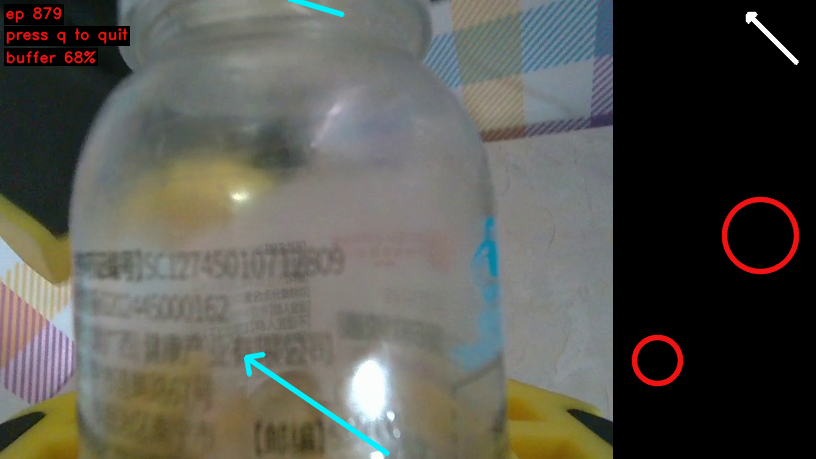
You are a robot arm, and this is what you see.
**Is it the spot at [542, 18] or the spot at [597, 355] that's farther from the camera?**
The spot at [542, 18].

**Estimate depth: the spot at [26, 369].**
492 mm.

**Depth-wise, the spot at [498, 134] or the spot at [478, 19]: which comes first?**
The spot at [478, 19].

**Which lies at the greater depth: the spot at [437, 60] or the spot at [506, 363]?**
The spot at [437, 60].

